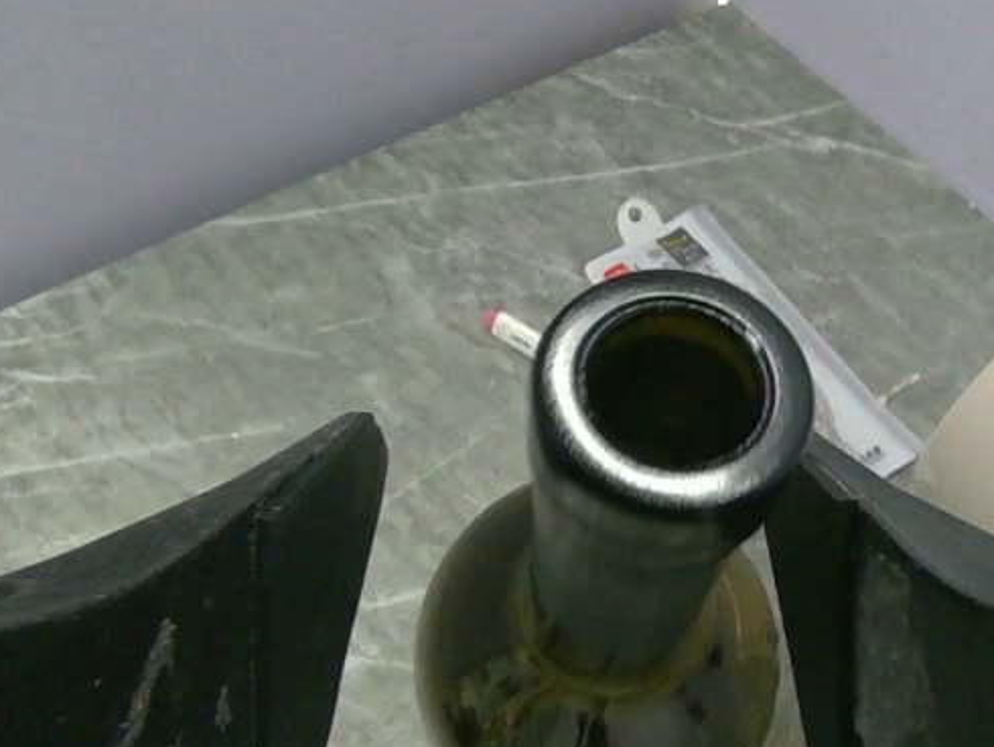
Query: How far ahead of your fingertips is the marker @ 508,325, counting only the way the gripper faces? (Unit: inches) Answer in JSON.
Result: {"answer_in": 7.8}
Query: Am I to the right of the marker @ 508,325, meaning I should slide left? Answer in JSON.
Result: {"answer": true}
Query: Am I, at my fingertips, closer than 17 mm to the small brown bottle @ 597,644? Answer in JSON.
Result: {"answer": false}
